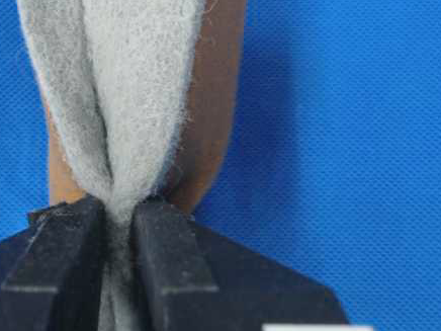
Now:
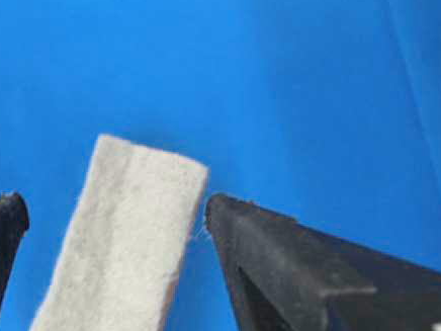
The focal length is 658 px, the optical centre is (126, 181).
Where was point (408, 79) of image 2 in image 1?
out of view
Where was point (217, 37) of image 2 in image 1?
out of view
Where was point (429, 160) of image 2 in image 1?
out of view
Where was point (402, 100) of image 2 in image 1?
out of view
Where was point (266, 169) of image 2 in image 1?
out of view
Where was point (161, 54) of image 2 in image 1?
out of view
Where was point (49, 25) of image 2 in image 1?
out of view
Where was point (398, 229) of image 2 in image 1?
out of view
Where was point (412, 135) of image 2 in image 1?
out of view
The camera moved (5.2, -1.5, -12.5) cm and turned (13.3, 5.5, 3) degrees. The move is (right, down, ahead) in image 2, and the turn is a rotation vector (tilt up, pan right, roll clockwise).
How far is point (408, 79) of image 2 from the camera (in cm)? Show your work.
Match in image 1: out of view, so can't triangulate
Estimated depth ≈ 36.1 cm
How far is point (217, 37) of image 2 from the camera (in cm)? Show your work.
Match in image 1: out of view, so can't triangulate
Estimated depth ≈ 37.2 cm
